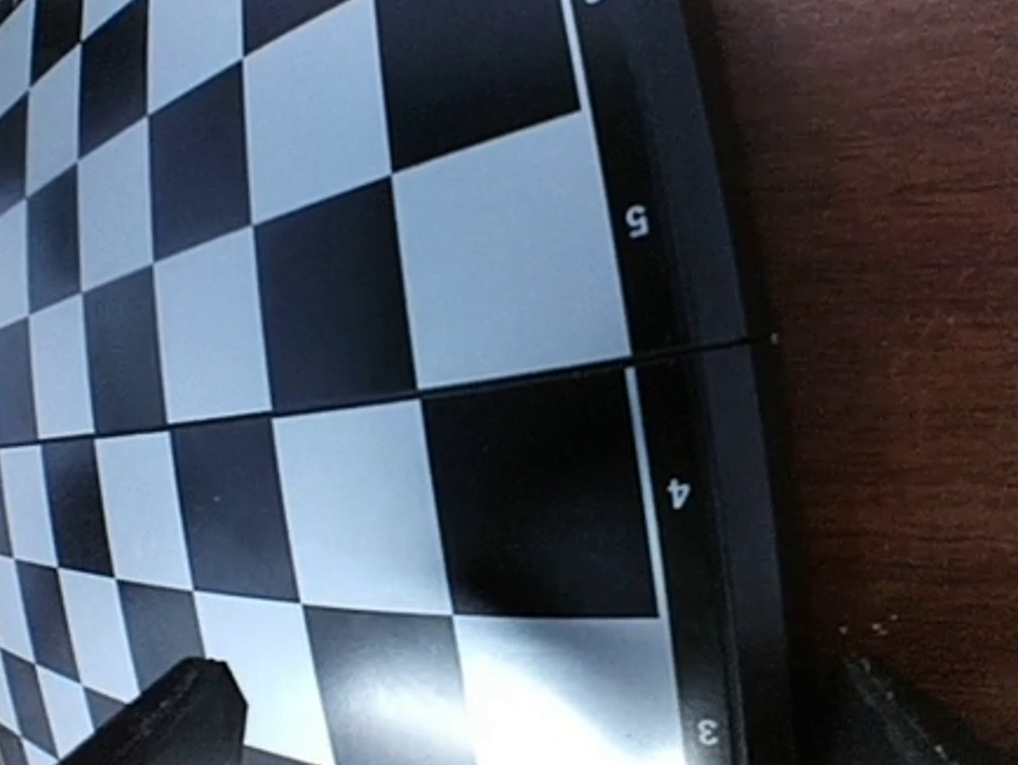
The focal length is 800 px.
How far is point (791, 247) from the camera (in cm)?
10.0
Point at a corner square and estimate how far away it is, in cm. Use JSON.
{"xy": [535, 458], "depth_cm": 10.5}
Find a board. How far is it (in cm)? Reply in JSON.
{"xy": [348, 348], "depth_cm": 12.2}
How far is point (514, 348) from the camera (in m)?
0.107
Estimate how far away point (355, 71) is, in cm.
12.4
